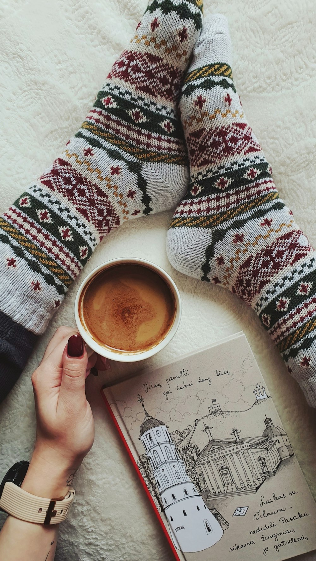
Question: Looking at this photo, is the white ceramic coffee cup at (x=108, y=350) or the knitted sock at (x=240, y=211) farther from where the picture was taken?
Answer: The knitted sock

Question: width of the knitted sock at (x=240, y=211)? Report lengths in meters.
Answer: 0.109 m

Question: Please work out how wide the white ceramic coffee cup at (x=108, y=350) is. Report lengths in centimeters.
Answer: 9.1 cm

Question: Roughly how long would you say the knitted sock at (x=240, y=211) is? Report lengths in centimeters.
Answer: 37.6 cm

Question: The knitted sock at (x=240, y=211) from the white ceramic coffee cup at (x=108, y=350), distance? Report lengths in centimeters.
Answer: 18.3 cm

